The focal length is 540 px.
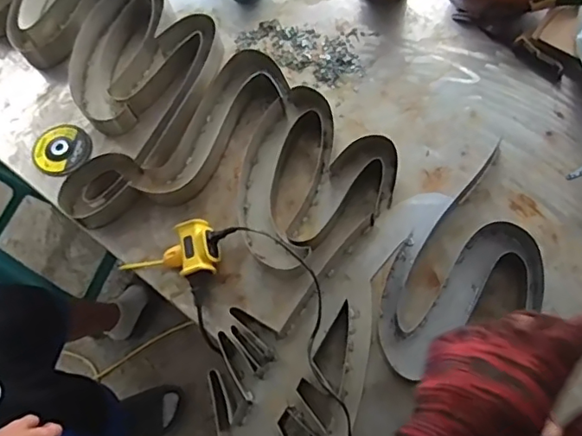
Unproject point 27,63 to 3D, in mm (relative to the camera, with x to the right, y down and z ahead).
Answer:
(-491, -298, 1100)

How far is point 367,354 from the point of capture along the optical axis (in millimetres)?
796

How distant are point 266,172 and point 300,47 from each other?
0.274 m

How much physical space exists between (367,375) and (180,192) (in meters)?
0.430

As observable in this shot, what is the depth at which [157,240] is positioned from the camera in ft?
3.035

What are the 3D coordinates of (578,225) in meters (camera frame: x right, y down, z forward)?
(0.471, 0.012, 0.830)

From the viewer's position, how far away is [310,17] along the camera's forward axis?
3.437ft

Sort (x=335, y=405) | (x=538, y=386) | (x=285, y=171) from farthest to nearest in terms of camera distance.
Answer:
1. (x=285, y=171)
2. (x=335, y=405)
3. (x=538, y=386)

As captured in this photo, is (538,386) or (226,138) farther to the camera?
(226,138)

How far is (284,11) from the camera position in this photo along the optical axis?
1.052 m

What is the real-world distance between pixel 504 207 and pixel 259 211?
1.322 feet

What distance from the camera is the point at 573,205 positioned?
0.843 m

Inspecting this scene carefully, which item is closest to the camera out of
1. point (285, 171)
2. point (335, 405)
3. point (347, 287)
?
point (335, 405)

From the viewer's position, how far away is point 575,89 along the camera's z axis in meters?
0.919

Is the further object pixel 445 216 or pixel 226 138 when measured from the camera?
pixel 226 138

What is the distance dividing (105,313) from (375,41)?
987 millimetres

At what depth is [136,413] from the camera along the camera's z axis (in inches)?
59.56

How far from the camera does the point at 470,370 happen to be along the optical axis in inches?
11.32

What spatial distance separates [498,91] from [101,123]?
0.705 m

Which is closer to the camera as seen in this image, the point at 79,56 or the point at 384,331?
the point at 384,331

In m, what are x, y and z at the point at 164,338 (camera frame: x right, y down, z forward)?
(-0.349, 0.341, 1.638)

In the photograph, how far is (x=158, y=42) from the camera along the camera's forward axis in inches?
40.64

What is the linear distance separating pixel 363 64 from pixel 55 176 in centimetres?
58.0
